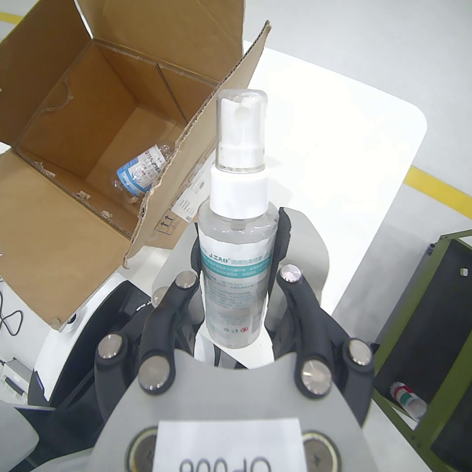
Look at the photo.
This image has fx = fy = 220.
If you read the photo like a line of English text, does the box located at <76, 100> come after or before the middle? Before.
If you guide a person sharing the camera's view toward the box located at <76, 100> by clock directions, with 12 straight ahead, is it closer to 3 o'clock or 9 o'clock? 9 o'clock.
